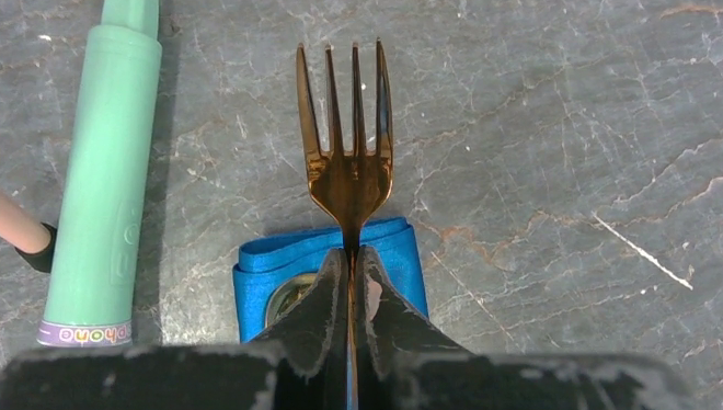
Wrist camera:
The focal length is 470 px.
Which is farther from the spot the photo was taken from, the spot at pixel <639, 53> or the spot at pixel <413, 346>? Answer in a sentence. The spot at pixel <639, 53> is further.
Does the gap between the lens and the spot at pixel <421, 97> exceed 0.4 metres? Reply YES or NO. NO
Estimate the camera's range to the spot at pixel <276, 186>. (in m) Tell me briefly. 0.240 metres.
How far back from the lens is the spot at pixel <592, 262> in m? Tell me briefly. Roughly 0.251 metres from the viewpoint.
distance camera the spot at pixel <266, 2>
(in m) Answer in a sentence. It's about 0.241 metres away.
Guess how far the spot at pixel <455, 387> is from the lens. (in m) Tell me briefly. Estimated at 0.032 metres.
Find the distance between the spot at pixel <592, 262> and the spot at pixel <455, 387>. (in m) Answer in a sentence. My estimate is 0.248 metres.
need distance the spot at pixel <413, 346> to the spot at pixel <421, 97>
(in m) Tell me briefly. Approximately 0.189 metres.
